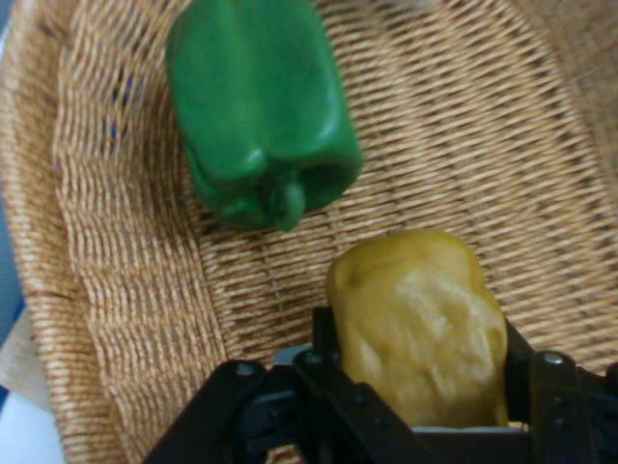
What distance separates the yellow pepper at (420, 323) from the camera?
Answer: I'd say 0.152 m.
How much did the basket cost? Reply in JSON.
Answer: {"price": null, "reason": "The photo doesn't show what the basket cost."}
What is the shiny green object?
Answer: It looks like a green bell pepper, possibly a toy one.
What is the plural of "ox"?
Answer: Oxen
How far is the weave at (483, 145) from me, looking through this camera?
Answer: That's 0.264 m.
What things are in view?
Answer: A wicker basket, a green bell pepper, a wrinkled yellowish pepper-like object and a black gripper are in view.
